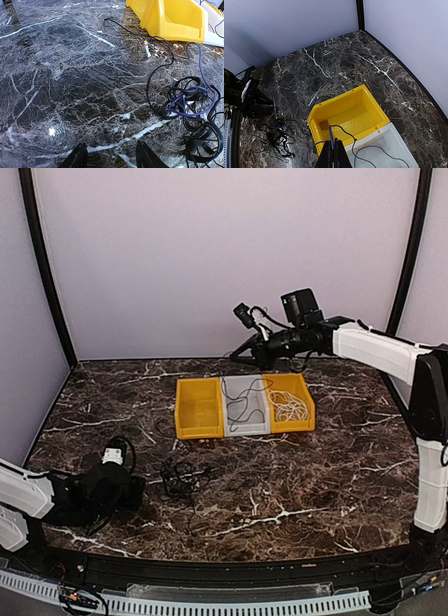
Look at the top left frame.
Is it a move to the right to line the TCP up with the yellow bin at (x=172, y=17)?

yep

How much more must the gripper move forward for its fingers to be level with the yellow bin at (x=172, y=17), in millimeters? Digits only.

221

